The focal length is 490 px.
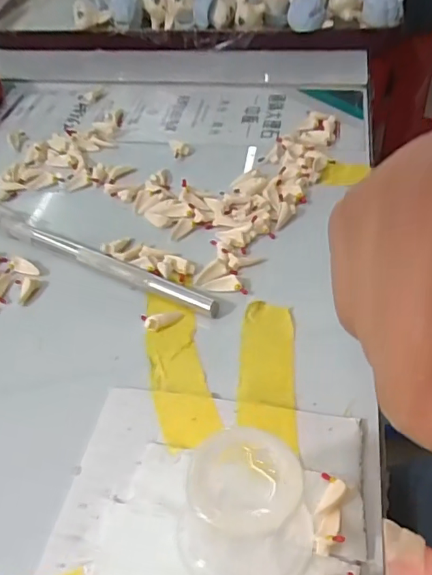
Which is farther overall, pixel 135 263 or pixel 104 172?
pixel 104 172

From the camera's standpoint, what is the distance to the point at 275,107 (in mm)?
330

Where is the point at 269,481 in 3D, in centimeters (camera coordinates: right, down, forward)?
(1.2, 4.5, 10.6)

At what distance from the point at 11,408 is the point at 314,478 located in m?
0.110

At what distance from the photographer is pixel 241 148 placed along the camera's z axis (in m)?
0.299

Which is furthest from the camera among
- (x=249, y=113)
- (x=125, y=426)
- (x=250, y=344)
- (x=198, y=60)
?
(x=198, y=60)

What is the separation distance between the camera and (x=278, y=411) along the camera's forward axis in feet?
0.535

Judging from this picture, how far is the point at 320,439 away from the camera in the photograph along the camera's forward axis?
155 mm

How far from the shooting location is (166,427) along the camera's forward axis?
161mm

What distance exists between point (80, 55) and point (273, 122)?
0.171 m

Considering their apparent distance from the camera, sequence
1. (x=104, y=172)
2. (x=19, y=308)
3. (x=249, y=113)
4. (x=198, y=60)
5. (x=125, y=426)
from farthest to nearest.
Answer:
(x=198, y=60), (x=249, y=113), (x=104, y=172), (x=19, y=308), (x=125, y=426)

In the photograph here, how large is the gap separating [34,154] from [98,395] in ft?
0.564

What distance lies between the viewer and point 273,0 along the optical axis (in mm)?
393

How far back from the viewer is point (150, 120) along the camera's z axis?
0.330 m

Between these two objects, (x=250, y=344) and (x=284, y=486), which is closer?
(x=284, y=486)

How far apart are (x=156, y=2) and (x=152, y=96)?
0.090 metres

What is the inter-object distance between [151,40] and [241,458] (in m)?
0.356

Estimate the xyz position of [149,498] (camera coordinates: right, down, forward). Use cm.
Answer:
(-2.0, 6.4, 13.9)

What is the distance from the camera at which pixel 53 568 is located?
129 millimetres

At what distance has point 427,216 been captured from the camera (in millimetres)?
71

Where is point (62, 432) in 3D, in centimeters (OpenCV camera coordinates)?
(-5.3, 5.1, 16.5)

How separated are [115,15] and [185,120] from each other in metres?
0.130

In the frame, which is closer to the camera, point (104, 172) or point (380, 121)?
point (104, 172)
